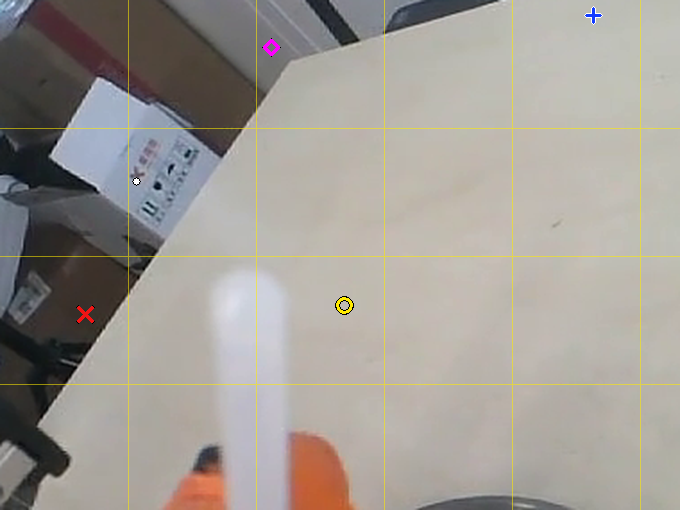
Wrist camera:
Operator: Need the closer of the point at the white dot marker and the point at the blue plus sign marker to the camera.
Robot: point at the blue plus sign marker
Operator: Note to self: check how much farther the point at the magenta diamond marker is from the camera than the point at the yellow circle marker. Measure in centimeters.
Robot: 144.3
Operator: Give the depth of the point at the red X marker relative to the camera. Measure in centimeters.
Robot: 215.5
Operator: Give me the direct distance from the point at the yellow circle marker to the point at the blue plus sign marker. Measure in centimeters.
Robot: 26.1
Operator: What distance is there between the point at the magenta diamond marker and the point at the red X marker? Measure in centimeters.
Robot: 79.6
